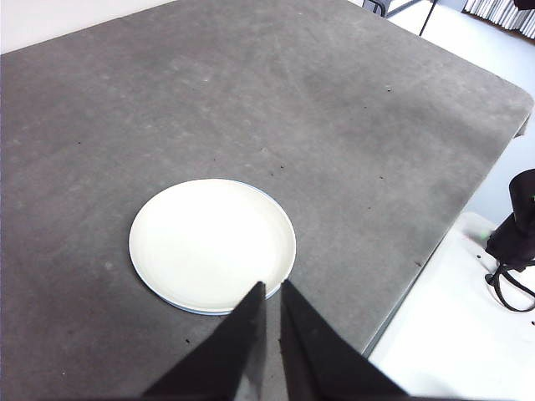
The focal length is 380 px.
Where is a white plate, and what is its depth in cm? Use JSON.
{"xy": [209, 238], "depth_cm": 50.0}
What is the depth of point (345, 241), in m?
0.535
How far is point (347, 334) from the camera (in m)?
0.451
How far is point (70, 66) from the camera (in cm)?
69.2
